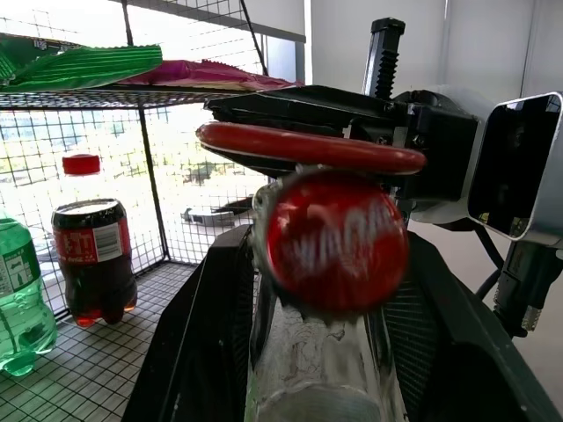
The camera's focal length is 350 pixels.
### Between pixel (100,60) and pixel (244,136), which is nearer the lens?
pixel (244,136)

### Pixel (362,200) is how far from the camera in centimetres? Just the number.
6.5

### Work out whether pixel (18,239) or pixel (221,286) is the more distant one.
pixel (18,239)

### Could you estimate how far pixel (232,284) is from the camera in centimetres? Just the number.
6.7

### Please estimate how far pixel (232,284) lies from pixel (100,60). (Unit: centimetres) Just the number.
15.2

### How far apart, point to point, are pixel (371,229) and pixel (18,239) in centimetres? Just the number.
29.1

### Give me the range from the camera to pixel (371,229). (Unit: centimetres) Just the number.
6.3

